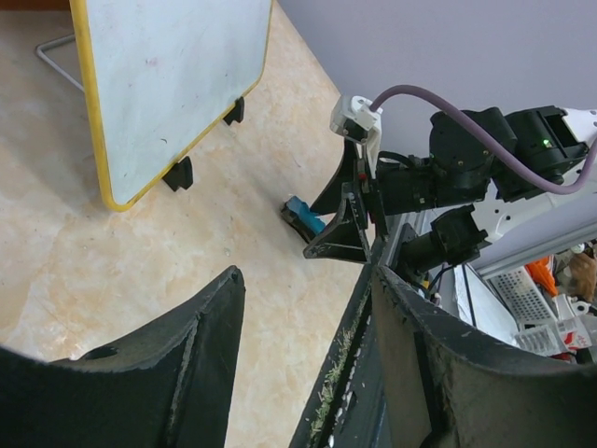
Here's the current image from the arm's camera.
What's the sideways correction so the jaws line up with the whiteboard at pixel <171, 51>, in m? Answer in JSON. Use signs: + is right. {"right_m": -0.11}
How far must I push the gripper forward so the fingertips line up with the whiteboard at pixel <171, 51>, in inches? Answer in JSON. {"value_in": 9}
